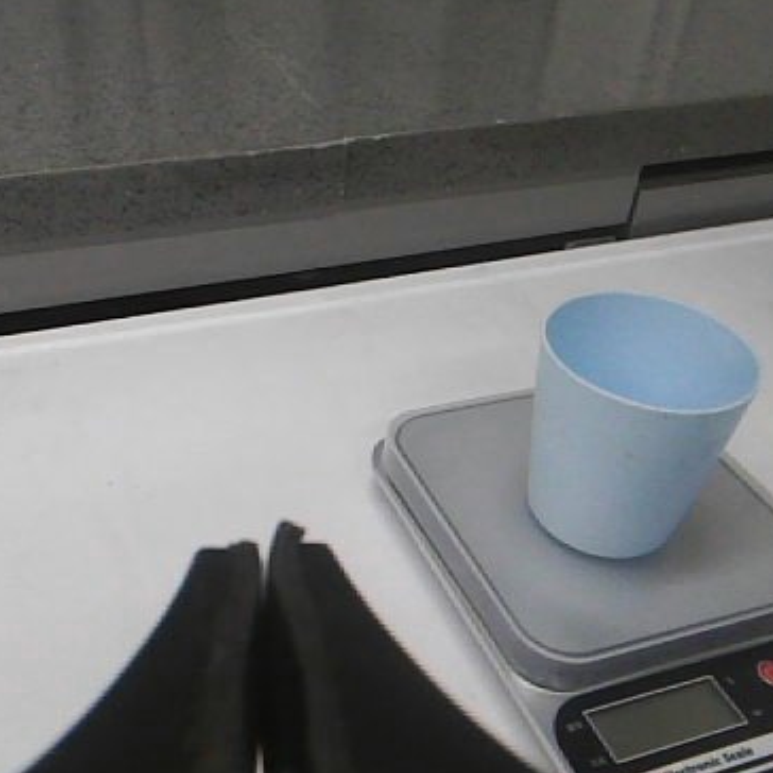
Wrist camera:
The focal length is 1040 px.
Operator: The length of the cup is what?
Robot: Roughly 10.3 cm
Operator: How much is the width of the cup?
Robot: Roughly 6.6 cm
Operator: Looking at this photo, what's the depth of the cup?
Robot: Roughly 41.8 cm
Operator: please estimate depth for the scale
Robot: Roughly 37.9 cm
